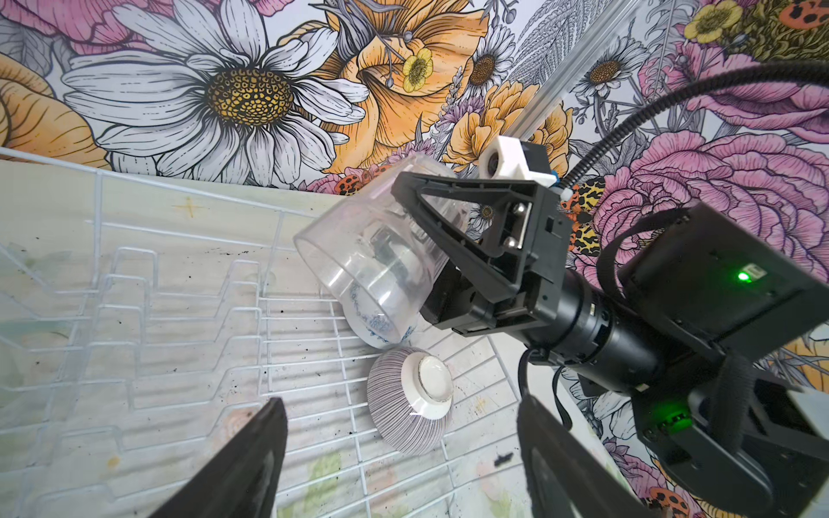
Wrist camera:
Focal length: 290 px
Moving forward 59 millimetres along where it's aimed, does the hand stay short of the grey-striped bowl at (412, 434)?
Yes
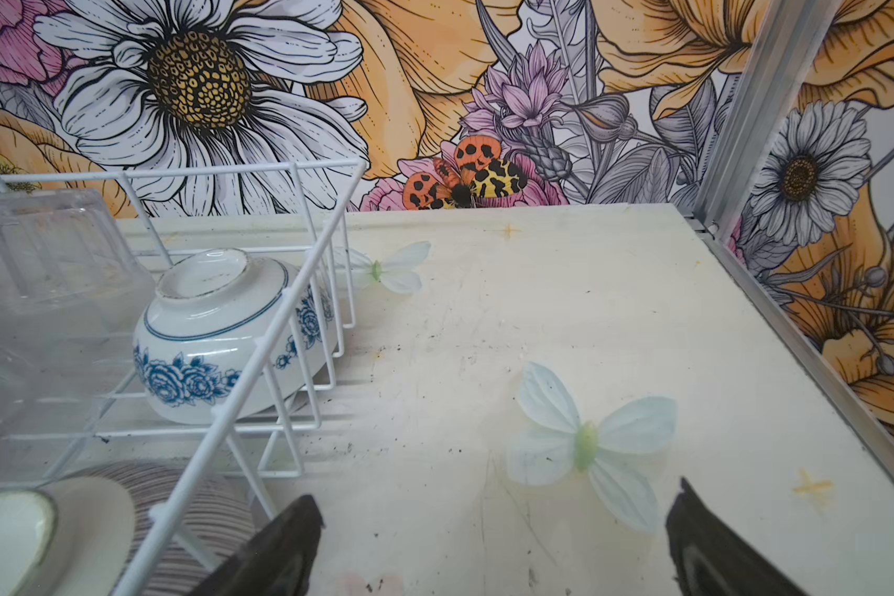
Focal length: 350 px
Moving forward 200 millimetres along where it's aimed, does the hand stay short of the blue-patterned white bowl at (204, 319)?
No
